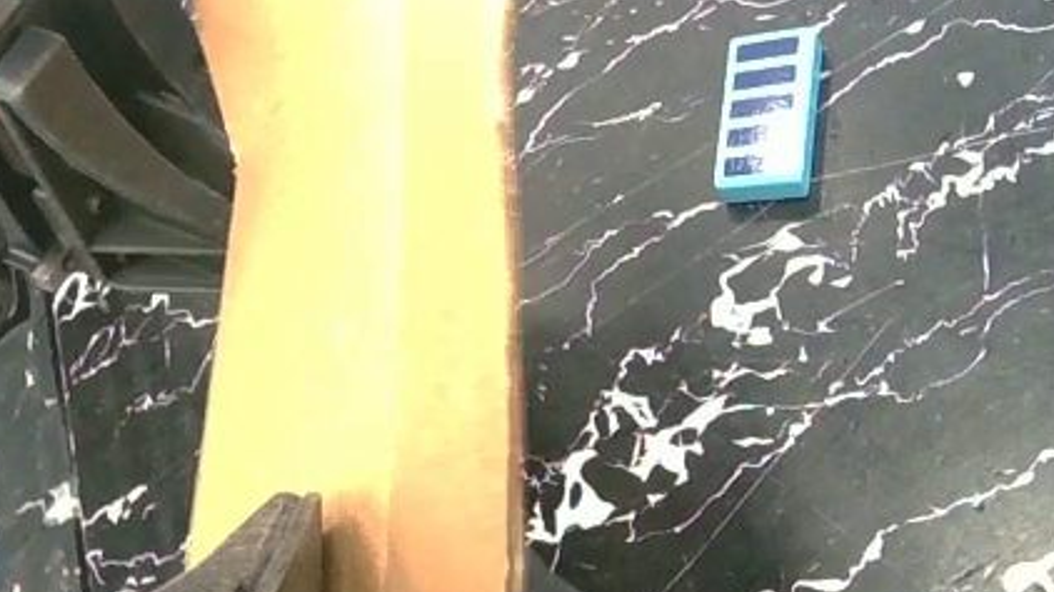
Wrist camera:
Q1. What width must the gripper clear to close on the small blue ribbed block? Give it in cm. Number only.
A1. 3.0

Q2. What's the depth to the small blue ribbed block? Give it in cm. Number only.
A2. 33.2

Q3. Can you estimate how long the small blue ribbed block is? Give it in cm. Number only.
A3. 5.9

